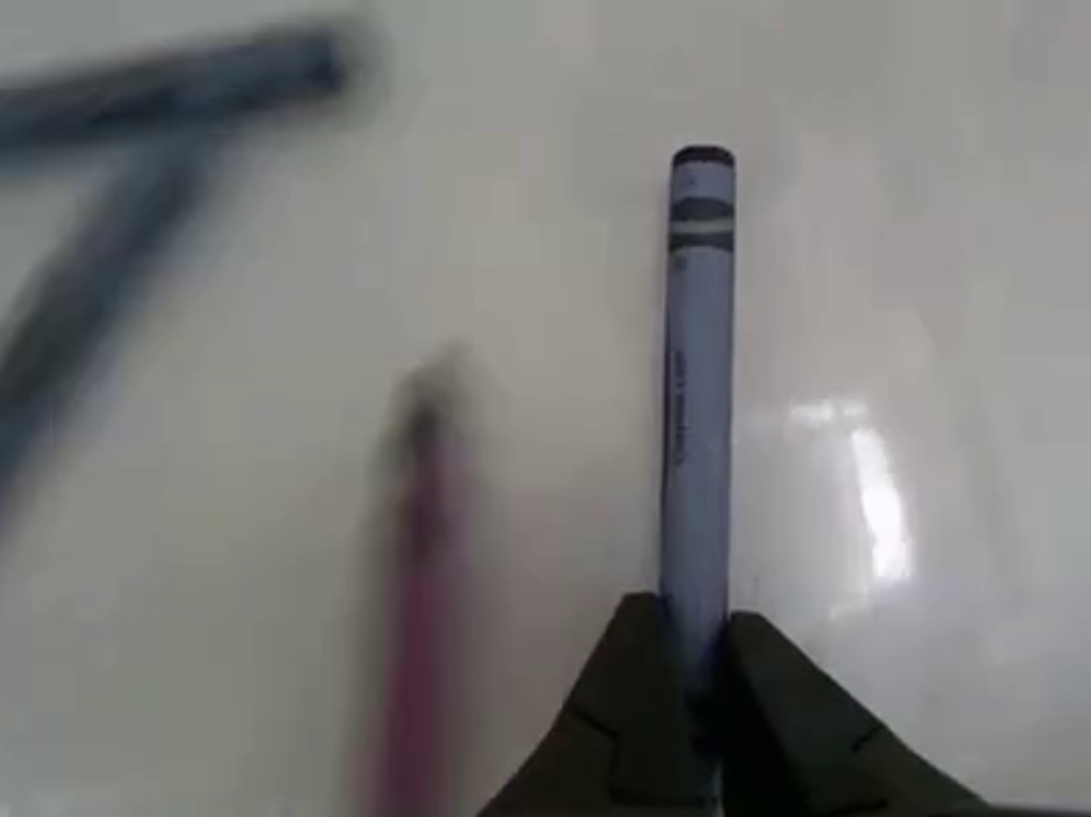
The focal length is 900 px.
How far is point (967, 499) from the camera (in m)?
0.112
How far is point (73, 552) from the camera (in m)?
0.107
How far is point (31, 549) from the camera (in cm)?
10.7
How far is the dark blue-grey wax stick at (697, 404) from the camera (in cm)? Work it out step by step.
Actual size: about 6.4 cm
Endpoints: (691, 699), (703, 148)
Size in the image = sqrt((703 - 691)^2 + (699 - 148)^2) = 551 px
Depth = focal length * actual size / size in the image = 900 * 6.4 / 551 = 10.5 cm
